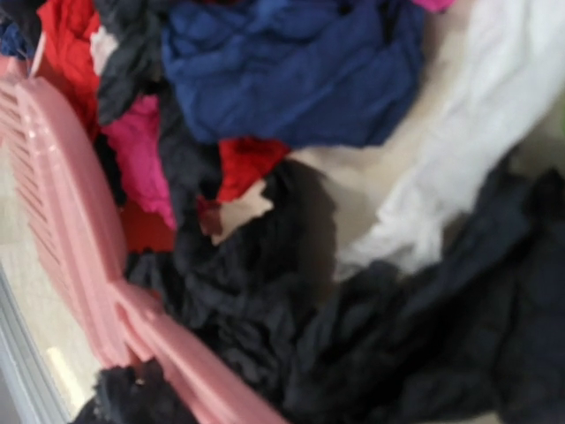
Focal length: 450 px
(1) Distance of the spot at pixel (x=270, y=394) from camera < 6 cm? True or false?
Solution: false
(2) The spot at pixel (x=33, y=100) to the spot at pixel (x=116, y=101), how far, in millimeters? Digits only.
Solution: 39
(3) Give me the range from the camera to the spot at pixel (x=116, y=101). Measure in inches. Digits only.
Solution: 4
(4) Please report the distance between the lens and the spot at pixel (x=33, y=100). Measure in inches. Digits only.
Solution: 5
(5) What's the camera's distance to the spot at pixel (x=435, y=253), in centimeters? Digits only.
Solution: 7
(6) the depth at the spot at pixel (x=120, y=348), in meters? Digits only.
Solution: 0.14
